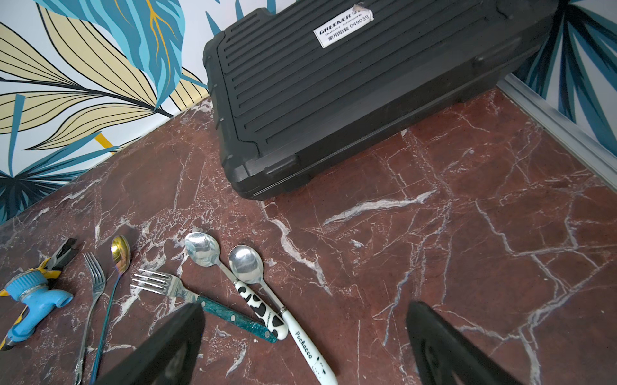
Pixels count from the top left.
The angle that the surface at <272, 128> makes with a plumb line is 88 deg.
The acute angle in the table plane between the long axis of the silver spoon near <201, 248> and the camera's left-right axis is 30 deg.
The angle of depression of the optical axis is 63 deg.
